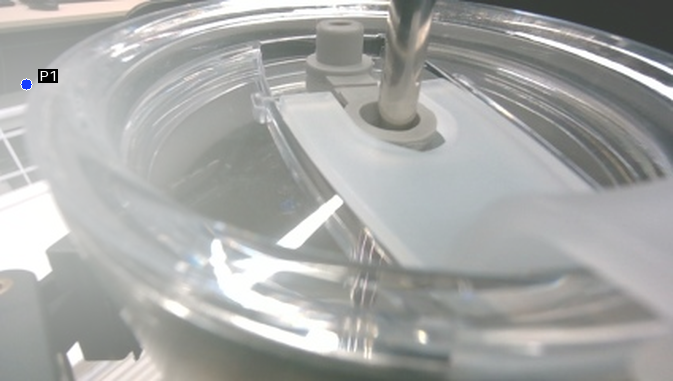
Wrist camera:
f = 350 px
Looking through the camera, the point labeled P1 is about 1.63 m away.
